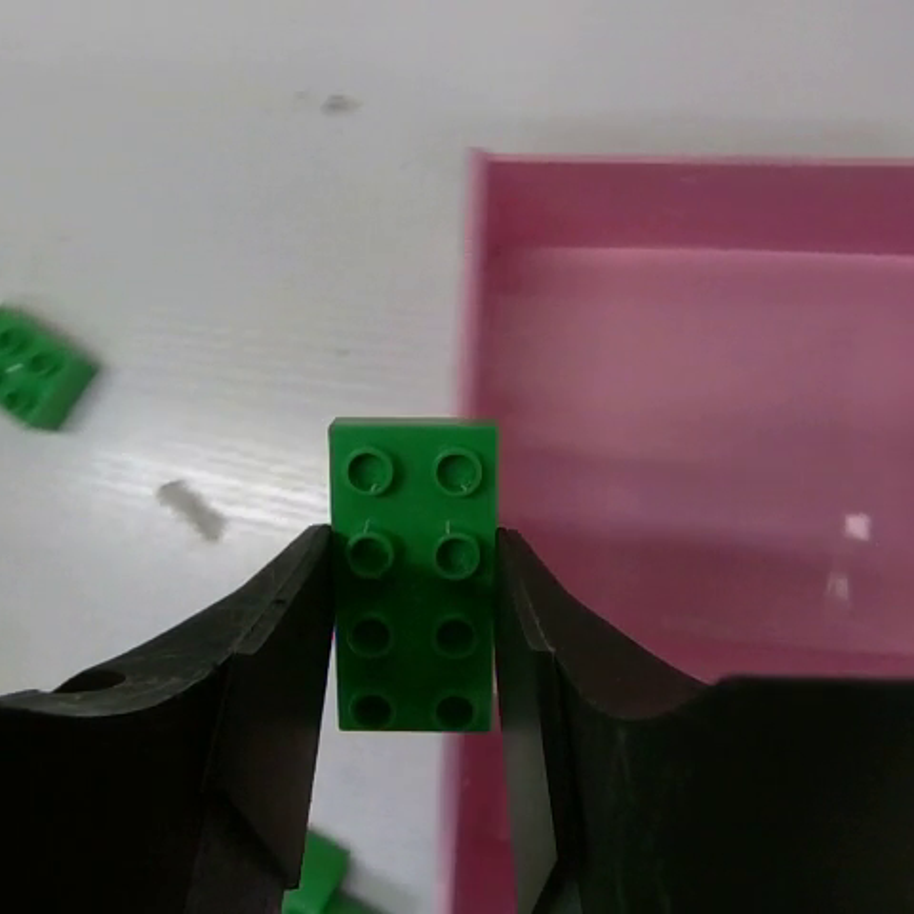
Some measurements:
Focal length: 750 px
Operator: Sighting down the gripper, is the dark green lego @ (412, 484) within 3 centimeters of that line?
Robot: yes
